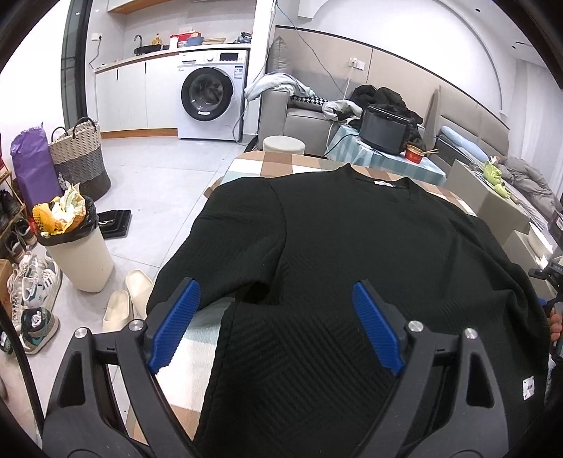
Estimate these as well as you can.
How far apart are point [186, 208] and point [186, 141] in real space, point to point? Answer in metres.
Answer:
about 1.23 meters
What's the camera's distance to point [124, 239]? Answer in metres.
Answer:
about 0.97 meters
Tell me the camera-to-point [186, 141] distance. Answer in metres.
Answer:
about 2.08 meters
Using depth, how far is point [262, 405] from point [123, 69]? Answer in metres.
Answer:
about 3.09 meters
